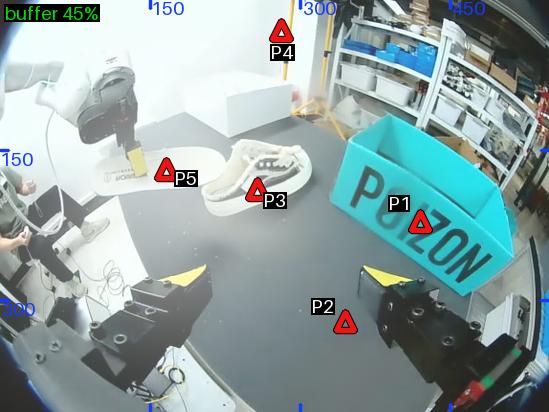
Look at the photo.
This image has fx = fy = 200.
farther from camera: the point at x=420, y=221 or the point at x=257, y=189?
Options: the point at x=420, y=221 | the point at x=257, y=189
the point at x=257, y=189
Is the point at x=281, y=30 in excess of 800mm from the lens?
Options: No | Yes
Yes
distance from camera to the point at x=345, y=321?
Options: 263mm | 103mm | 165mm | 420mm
263mm
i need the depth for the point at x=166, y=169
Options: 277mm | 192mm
277mm
